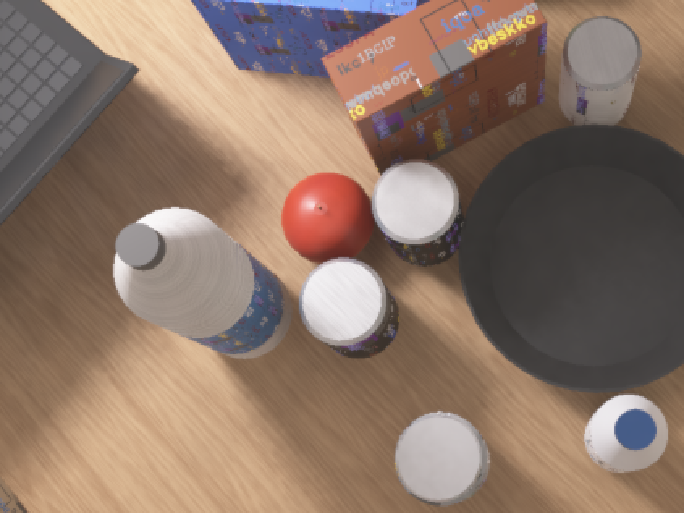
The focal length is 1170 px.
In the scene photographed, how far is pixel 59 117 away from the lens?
1094 millimetres

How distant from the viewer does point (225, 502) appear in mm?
1066

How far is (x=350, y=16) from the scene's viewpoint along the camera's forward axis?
96.7 centimetres

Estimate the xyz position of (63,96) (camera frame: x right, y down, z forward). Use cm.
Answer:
(-27.0, -15.6, 115.4)

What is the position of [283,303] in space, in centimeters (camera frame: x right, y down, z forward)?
(-5.2, 4.2, 105.3)

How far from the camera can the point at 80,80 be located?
3.790ft

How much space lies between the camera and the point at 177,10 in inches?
45.95

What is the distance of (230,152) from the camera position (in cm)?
113.0

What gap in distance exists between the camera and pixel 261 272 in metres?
0.975

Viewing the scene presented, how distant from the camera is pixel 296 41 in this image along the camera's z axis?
104.3 centimetres

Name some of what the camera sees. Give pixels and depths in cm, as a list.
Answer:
- jar [442,458]: 93.8 cm
- bottle [201,284]: 84.4 cm
